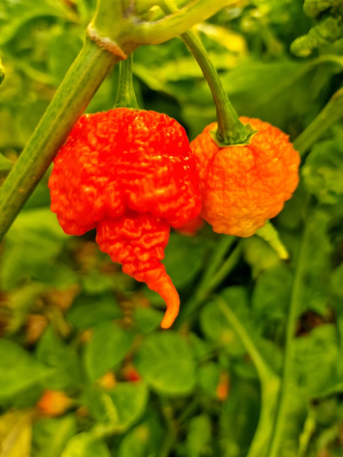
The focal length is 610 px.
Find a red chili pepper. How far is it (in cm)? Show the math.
Location: (129, 190)
Opposite edges: (105, 113), (169, 325)
Apparent span = sqrt((169 - 105)**2 + (325 - 113)**2) = 221 px
Real span ~ 6.1 cm
Depth = focal length * real span / apparent span = 610 * 6.1 / 221 = 16.8 cm
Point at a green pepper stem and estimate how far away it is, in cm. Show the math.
Location: (126, 86)
Opposite edges: (126, 107), (132, 52)
Apparent span = sqrt((132 - 126)**2 + (107 - 52)**2) = 55 px
Real span ~ 1.6 cm
Depth = focal length * real span / apparent span = 610 * 1.6 / 55 = 17.7 cm
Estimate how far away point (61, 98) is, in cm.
16.2
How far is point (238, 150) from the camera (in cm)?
17.8
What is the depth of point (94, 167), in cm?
16.7
